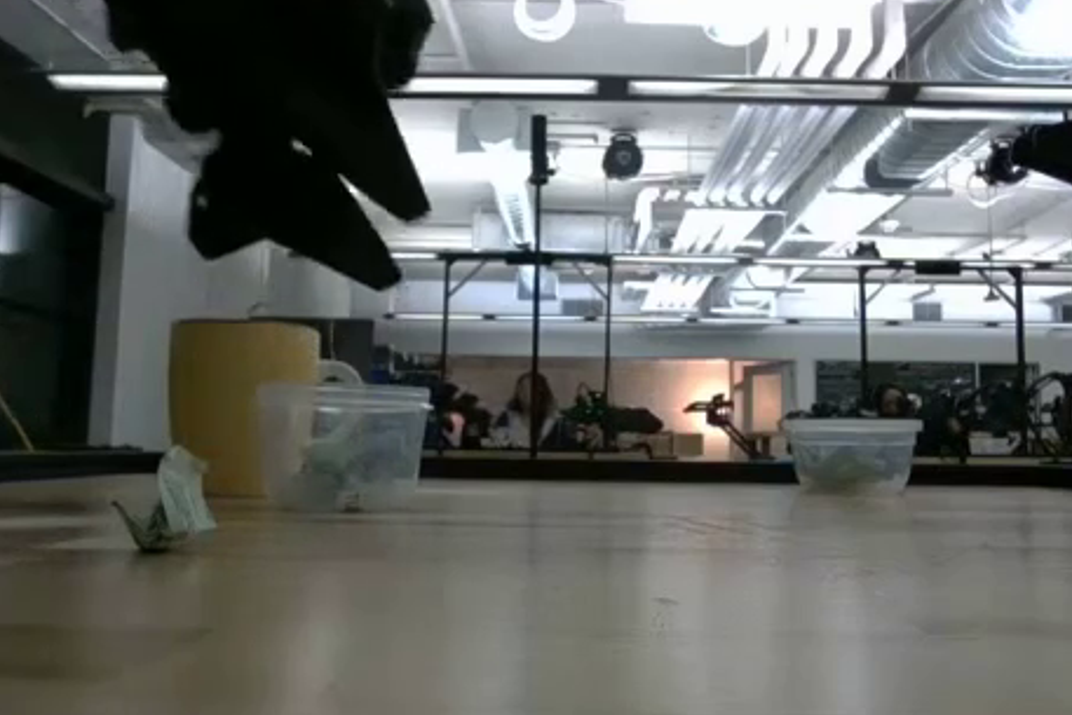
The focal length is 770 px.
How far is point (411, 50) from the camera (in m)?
0.344
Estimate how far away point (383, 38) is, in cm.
33.0
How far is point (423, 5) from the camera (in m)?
0.318
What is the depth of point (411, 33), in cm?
33.3
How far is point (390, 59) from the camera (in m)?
0.342
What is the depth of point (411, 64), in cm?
34.7
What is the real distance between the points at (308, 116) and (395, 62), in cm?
11.1
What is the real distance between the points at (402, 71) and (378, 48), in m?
0.019
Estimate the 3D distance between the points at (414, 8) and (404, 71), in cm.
3.7
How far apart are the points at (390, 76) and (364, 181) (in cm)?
11.5
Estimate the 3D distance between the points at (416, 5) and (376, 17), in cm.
5.7
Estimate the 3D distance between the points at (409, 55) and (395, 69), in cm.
1.0
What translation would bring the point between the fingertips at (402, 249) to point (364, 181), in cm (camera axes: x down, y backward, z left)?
-1.9, 2.7, 0.7
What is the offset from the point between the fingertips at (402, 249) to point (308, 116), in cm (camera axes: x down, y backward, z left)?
-3.7, 3.9, 2.2
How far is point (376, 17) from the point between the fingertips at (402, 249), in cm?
8.1
